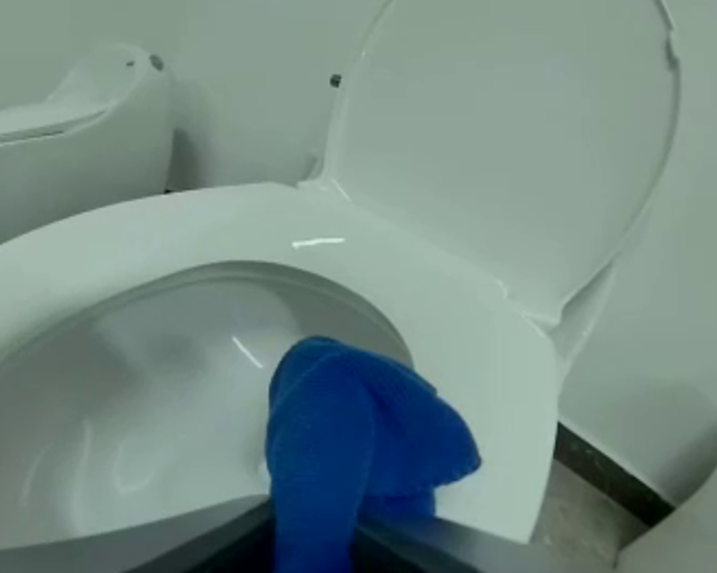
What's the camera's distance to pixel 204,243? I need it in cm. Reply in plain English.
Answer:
Pixel 204,243 has a depth from the camera of 26.3 centimeters.
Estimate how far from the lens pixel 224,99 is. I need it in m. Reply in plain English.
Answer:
Pixel 224,99 appears at a camera distance of 0.912 meters.
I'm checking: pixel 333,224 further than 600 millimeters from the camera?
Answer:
no
